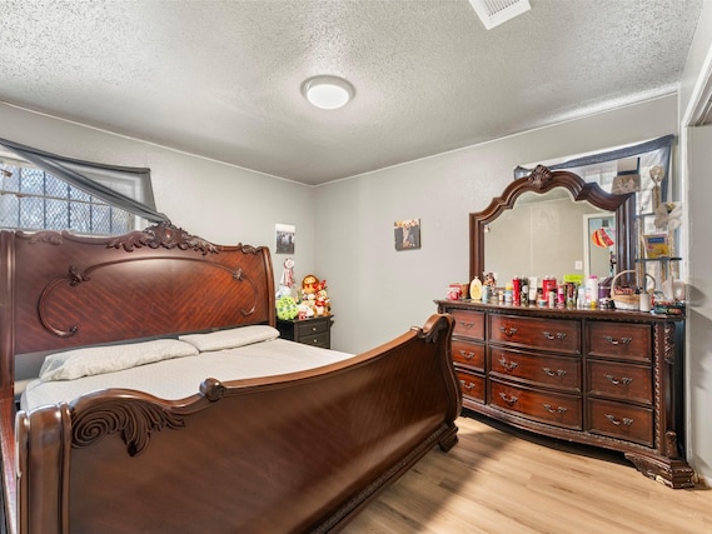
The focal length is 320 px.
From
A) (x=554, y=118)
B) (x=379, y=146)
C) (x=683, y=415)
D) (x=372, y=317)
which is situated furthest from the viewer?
(x=372, y=317)

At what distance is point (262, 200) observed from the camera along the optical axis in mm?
3939

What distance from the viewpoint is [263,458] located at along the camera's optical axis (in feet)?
3.98

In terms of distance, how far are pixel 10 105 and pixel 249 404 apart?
2881mm

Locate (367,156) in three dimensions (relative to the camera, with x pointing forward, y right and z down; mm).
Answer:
(3444, 124, -1181)

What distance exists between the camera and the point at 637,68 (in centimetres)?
192

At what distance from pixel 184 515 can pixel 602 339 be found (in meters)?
2.40

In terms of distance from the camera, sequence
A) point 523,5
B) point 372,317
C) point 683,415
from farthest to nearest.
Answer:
point 372,317 → point 683,415 → point 523,5

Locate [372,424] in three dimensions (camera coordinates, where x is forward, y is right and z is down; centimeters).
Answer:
(164, 8, 80)

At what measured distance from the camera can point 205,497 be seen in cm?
107

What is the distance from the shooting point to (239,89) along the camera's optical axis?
216cm

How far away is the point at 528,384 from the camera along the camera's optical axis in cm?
230

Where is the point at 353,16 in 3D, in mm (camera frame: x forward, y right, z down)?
(1553, -10, -1208)

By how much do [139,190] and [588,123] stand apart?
3.80 m

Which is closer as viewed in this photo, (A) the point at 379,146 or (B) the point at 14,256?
(B) the point at 14,256

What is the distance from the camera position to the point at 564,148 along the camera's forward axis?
262 centimetres

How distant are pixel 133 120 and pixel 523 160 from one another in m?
3.27

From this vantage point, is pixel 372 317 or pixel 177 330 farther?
pixel 372 317

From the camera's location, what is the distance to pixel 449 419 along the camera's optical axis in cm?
222

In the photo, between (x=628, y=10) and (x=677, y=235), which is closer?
(x=628, y=10)

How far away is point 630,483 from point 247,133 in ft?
12.0

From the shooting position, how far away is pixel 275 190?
4.09 metres

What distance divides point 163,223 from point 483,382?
3083mm
